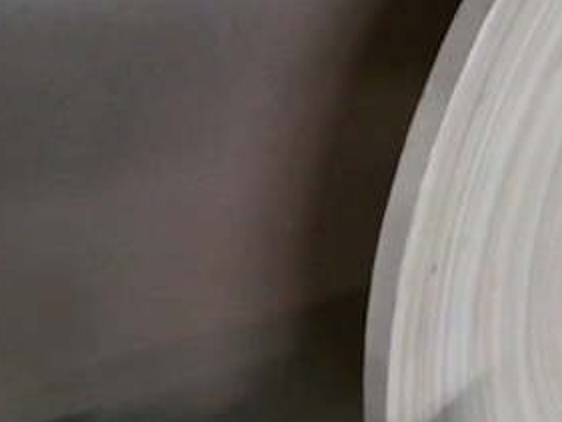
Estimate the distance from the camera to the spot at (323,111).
Approximately 16.6 cm
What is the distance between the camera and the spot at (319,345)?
Approximately 18.5 cm
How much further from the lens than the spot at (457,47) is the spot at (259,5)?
Approximately 2.2 cm
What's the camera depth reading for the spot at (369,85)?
Approximately 16.9 cm
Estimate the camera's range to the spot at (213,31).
Approximately 14.9 cm
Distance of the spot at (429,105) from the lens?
Approximately 13.2 cm
